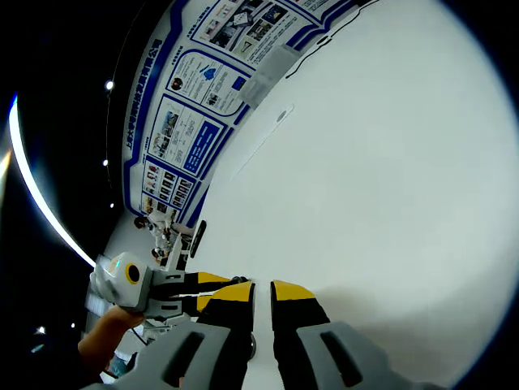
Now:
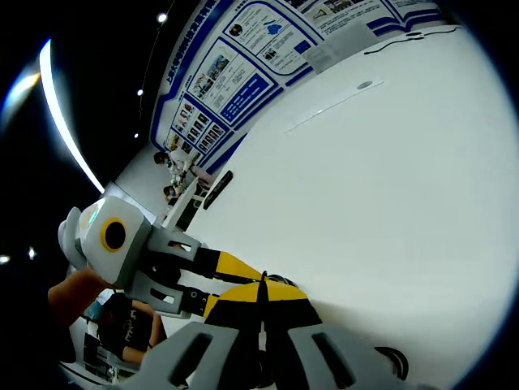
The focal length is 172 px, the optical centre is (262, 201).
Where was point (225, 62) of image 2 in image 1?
[175, 118]
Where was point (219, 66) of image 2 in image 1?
[170, 122]
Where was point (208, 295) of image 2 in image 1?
[198, 297]
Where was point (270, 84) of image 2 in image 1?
[220, 127]
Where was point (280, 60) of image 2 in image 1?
[222, 102]
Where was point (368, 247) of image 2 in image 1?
[280, 240]
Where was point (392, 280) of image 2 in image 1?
[293, 254]
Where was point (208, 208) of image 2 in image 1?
[194, 256]
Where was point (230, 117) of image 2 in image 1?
[194, 168]
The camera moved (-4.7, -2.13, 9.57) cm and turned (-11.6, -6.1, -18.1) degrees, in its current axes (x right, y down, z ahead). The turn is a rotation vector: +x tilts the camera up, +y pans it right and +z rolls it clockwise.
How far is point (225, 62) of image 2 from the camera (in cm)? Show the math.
Match in image 1: (175, 118)
Lens distortion: too large to triangulate
Estimated depth ~ 165.3 cm
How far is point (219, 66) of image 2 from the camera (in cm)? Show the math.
Match in image 1: (170, 122)
Lens distortion: too large to triangulate
Estimated depth ~ 170.6 cm
